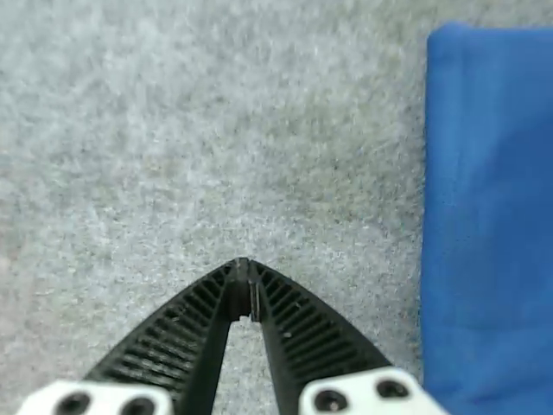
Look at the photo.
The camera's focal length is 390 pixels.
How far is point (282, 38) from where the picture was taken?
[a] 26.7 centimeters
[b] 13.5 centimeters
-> [b] 13.5 centimeters
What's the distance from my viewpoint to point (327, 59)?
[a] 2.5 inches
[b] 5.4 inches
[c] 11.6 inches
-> [b] 5.4 inches
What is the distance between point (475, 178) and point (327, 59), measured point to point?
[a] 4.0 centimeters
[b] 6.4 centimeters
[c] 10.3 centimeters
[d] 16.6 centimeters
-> [b] 6.4 centimeters
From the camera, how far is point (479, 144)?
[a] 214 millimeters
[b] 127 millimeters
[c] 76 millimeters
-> [b] 127 millimeters
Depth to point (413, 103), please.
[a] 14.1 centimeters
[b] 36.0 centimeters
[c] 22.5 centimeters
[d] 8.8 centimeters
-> [a] 14.1 centimeters
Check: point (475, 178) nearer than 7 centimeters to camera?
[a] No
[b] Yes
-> [a] No
